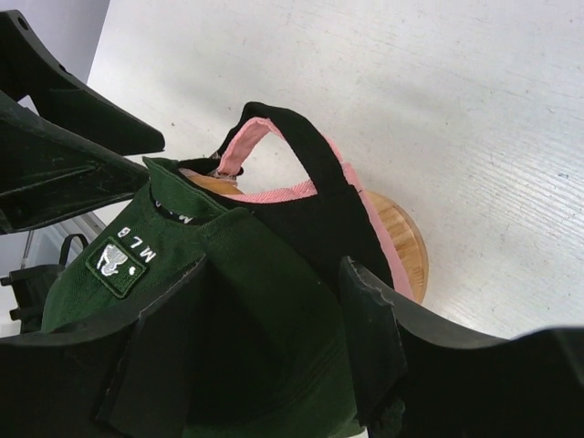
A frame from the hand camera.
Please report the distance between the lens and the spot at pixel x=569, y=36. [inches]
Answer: 10.5 inches
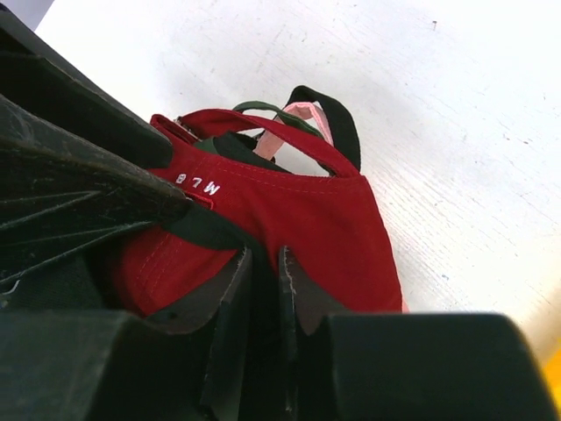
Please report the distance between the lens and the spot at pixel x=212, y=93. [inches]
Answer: 17.0 inches
